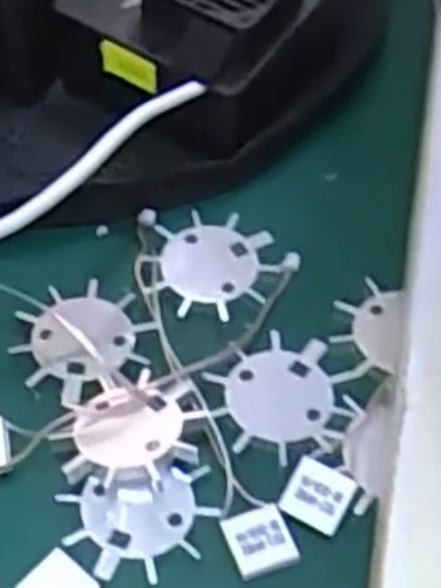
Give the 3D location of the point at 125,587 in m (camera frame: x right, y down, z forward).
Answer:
(-0.024, 0.073, 0.239)

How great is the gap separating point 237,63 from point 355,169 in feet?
0.18

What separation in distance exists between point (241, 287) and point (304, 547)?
8.2cm

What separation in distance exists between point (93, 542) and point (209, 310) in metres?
0.08

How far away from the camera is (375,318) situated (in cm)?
28.9

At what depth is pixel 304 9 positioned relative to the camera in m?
0.33

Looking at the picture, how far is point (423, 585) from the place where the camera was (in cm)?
22.0

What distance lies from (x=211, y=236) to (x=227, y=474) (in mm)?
81

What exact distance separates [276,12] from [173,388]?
12.2 cm

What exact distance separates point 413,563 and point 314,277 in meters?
0.10

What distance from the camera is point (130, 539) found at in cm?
24.5

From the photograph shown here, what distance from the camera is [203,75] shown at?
1.002 feet

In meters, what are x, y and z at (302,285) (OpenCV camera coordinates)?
(0.024, -0.002, 0.298)

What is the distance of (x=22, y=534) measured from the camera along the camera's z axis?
0.25 metres

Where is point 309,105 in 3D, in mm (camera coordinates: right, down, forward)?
(29, -61, 331)

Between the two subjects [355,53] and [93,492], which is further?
[355,53]

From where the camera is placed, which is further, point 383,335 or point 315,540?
point 383,335

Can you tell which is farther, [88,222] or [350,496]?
[88,222]

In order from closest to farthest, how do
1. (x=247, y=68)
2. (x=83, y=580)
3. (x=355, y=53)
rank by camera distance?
1. (x=83, y=580)
2. (x=247, y=68)
3. (x=355, y=53)

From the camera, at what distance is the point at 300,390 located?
27.3cm

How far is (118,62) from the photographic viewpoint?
32.0 centimetres

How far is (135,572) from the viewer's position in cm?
24.1

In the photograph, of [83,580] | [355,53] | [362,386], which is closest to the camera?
[83,580]
